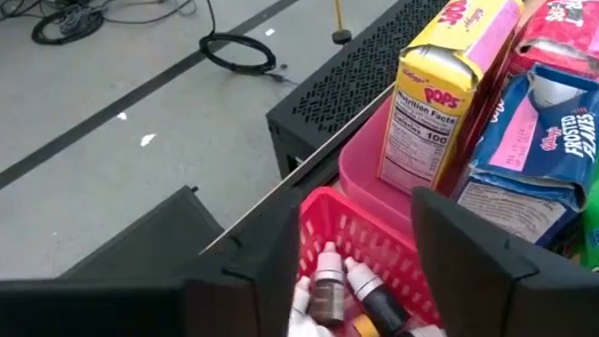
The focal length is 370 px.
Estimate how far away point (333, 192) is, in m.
0.208
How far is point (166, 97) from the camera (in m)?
1.461
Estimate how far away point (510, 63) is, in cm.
18.6
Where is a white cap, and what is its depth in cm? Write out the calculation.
Location: (330, 258)
Endpoints: (329, 242), (329, 278)
Size in the image = 278 - 242 = 36 px
Real size ≈ 2.1 cm
Depth = focal length · real size / size in the image = 370 · 2.1 / 36 = 21.6 cm
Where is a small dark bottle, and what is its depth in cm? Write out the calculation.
Location: (386, 313)
Endpoints: (361, 303), (386, 287)
Size in the image = √((386 - 361)² + (303 - 287)²) = 30 px
Real size ≈ 1.7 cm
Depth = focal length · real size / size in the image = 370 · 1.7 / 30 = 21.0 cm
